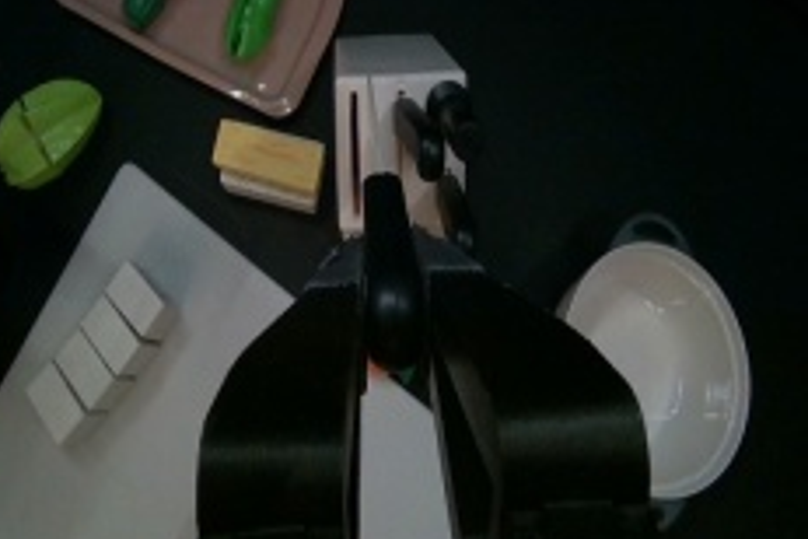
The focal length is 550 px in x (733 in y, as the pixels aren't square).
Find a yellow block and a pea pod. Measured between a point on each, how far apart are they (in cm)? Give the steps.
Yellow block: at (292, 162), depth ≈ 39.3 cm
Pea pod: at (253, 12), depth ≈ 41.8 cm
Difference in the image plane ≈ 9.3 cm
Depth difference = 41.8 - 39.3 = 2.5 cm
Distance = sqrt(difference in the image plane^2 + depth difference^2) = sqrt(9.3^2 + 2.5^2) = 9.6 cm
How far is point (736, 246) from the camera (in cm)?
40.2
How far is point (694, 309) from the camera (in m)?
0.37
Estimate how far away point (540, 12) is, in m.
0.44
